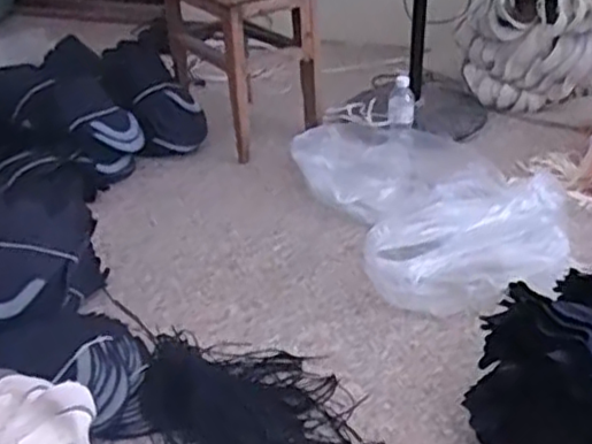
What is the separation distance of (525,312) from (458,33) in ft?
4.231

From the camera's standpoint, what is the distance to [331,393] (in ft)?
4.169

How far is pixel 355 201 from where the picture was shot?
171.0cm

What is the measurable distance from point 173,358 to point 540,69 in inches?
51.77

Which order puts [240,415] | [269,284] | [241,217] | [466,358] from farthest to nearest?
1. [241,217]
2. [269,284]
3. [466,358]
4. [240,415]

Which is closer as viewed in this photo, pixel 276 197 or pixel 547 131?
pixel 276 197

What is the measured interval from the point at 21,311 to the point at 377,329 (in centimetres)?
62.9

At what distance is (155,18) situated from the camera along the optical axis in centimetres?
256.2

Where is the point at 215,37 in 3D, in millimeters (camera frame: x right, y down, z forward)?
(-211, -485, 2021)

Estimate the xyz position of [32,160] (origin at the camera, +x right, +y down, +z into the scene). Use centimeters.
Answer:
(-59.5, -13.9, 174.3)

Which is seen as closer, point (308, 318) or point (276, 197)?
point (308, 318)

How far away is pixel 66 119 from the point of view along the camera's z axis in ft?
5.844

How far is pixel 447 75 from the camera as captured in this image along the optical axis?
7.744ft

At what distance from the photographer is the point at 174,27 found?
2022 millimetres

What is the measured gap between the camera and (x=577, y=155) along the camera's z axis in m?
1.918

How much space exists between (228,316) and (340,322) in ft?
0.691

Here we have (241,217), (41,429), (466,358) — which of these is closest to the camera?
(41,429)

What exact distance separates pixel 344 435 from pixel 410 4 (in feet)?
4.080

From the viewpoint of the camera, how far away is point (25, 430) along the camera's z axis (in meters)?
0.911

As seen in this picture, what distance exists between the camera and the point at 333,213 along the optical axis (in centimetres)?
168.4

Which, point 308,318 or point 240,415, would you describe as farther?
point 308,318

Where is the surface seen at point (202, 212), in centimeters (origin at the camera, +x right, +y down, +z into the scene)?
(-20.9, -2.2, 172.9)

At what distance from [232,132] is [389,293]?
0.730 meters
